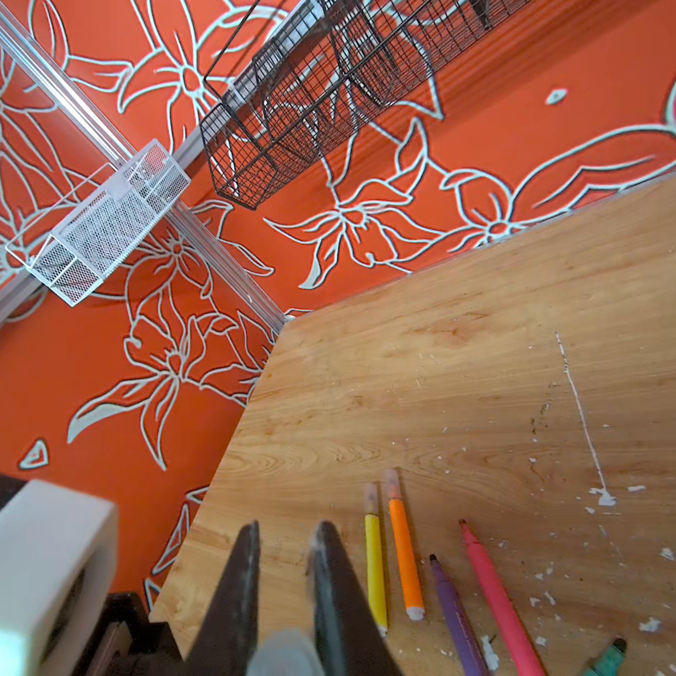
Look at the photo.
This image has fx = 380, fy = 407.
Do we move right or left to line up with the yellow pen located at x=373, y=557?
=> right
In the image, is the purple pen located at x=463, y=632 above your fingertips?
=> no
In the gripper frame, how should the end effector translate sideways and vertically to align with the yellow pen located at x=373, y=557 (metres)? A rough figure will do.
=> right by 0.09 m, down by 0.27 m
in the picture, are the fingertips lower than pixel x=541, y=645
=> no
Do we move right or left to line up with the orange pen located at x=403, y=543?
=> right
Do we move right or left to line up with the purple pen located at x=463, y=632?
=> right
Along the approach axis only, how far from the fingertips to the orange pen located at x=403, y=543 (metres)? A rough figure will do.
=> 0.17 m
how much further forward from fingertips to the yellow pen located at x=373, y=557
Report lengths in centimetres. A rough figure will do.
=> 18 cm
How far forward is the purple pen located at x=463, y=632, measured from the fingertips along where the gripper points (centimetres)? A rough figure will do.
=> 10 cm
